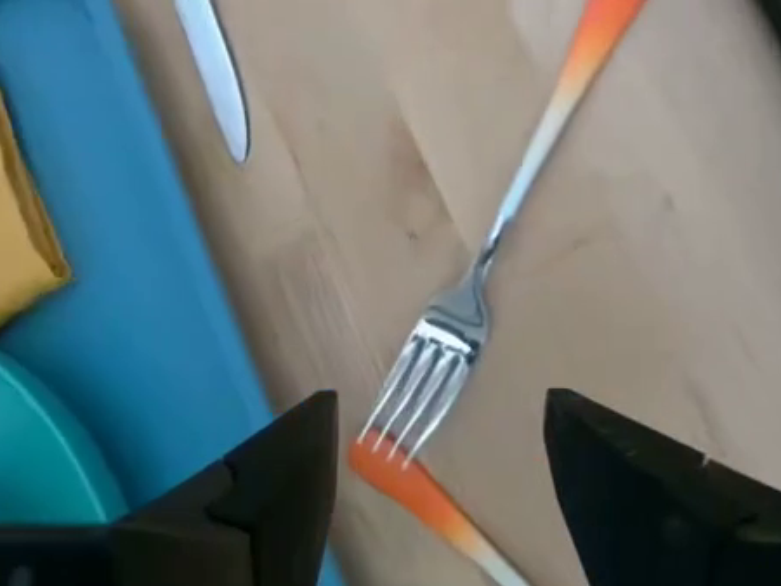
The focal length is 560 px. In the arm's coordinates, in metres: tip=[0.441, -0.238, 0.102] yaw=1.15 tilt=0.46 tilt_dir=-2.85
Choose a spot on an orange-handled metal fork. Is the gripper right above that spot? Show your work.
Orange-handled metal fork: at (459, 312)
Spot straight below the gripper: (499, 362)
Error right in the picture ≈ -0.014 m
Error up in the picture ≈ 0.018 m
Picture right, in the arm's axes = (cos(yaw), sin(yaw)) = (cos(1.15), sin(1.15)) = (0.408, 0.913)
Picture up, in the arm's axes = (-sin(yaw), cos(yaw)) = (-0.913, 0.408)
Move = error right × picture right + error up × picture up = -0.014 × (0.408, 0.913) + 0.018 × (-0.913, 0.408) = (-0.022, -0.005) m
New position = tip + move = (0.441, -0.238) + (-0.022, -0.005) = (0.419, -0.243) m
Length of the move = √((-0.022)² + (-0.005)²) = 0.023 m
Lined up (within 0.02 m)? 0.023 ≥ 0.02, so no
